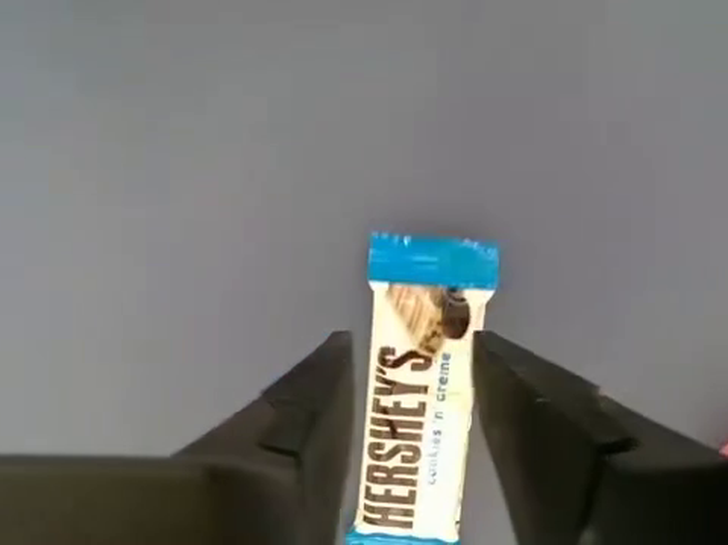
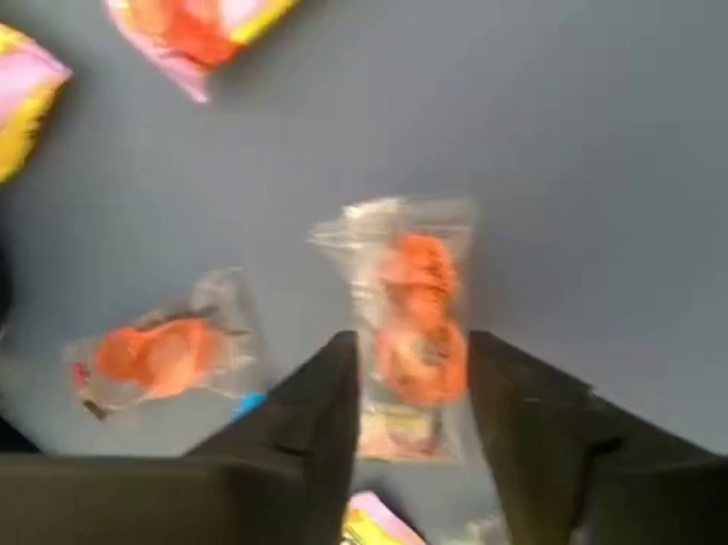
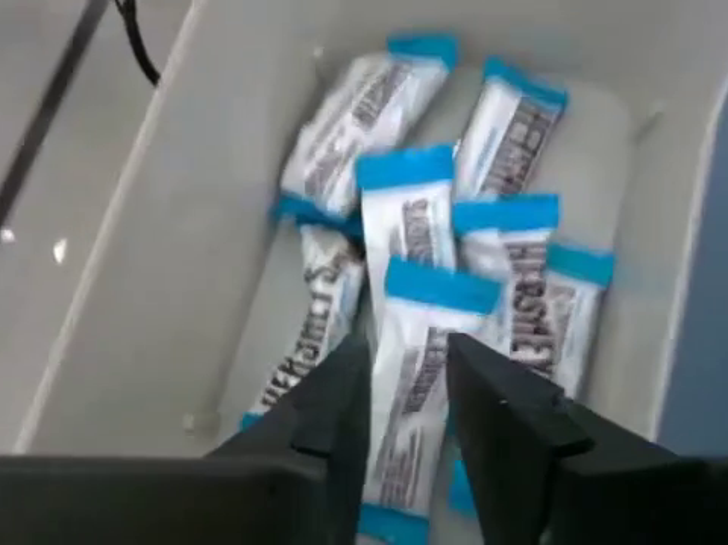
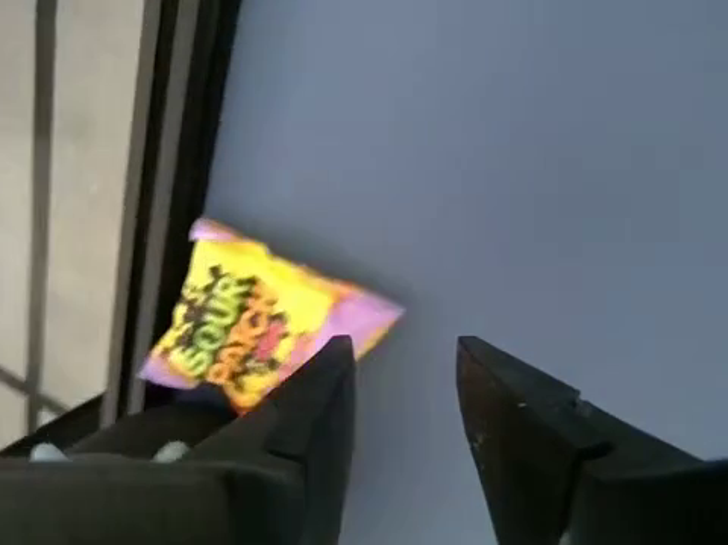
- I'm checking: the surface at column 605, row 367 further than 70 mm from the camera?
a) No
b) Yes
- b) Yes
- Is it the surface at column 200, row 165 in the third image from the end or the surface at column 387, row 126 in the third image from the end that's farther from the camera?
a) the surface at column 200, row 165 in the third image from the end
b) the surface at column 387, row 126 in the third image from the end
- a) the surface at column 200, row 165 in the third image from the end
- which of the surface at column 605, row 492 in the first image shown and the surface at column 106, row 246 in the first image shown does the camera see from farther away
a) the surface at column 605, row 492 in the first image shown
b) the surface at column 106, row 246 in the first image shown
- b) the surface at column 106, row 246 in the first image shown
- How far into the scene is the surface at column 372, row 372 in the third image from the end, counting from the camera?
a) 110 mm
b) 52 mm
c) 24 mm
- a) 110 mm
